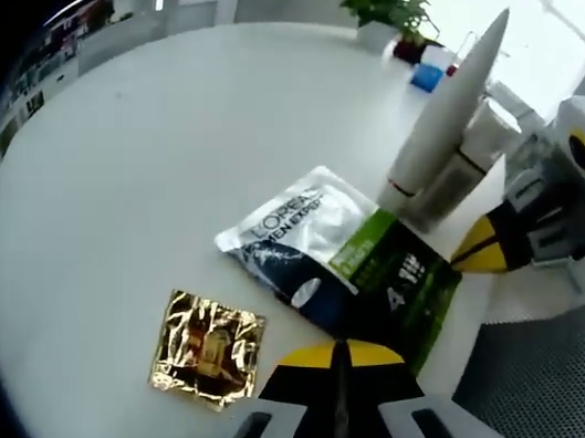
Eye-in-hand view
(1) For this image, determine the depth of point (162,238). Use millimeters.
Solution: 150 mm
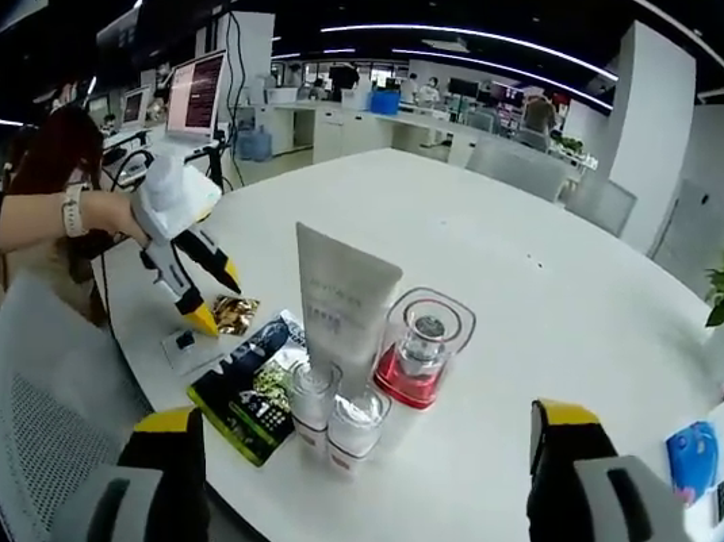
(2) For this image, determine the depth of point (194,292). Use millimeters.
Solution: 267 mm
